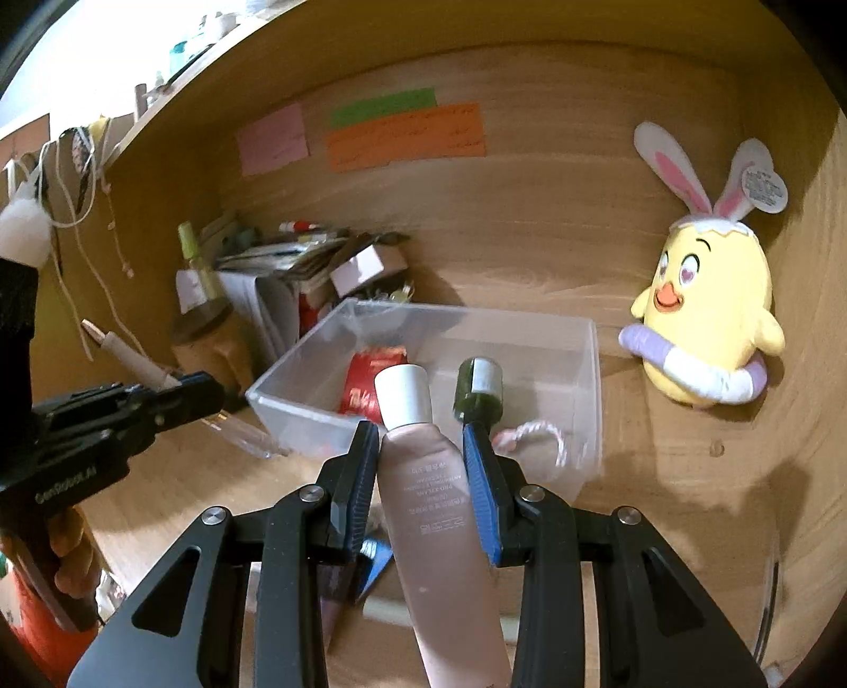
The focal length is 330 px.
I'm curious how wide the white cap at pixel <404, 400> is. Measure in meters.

0.020 meters

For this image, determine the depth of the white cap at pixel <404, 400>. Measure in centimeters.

It's 11.7 centimeters away.

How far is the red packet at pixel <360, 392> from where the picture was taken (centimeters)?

Roughly 31.5 centimeters from the viewpoint.

